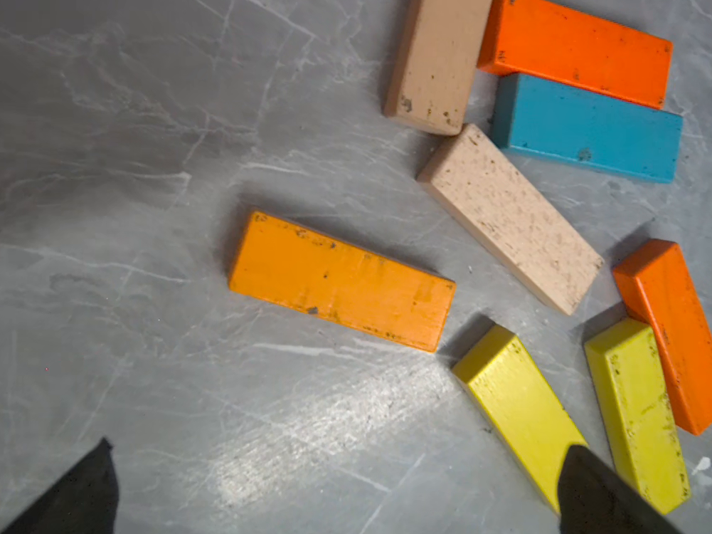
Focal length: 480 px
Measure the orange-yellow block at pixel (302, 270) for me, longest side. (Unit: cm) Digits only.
8.5
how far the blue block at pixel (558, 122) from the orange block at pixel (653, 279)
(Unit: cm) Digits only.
8.5
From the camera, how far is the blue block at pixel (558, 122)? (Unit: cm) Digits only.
19.9
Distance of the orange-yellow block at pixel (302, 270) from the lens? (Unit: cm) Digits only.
17.4
